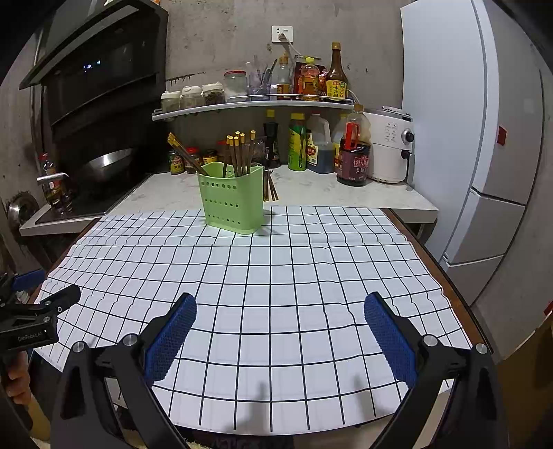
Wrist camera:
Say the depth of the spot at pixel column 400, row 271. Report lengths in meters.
The camera is 0.360 meters from the spot at pixel column 400, row 271.
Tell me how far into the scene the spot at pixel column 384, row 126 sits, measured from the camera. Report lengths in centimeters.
The spot at pixel column 384, row 126 sits about 63.6 centimeters away.
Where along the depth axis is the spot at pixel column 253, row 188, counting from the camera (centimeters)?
42.8 centimeters from the camera.
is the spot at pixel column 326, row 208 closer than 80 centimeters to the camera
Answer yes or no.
Yes.
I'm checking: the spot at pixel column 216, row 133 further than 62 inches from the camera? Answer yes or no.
No.
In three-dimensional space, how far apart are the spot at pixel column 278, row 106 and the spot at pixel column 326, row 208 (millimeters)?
They're about 493 millimeters apart.
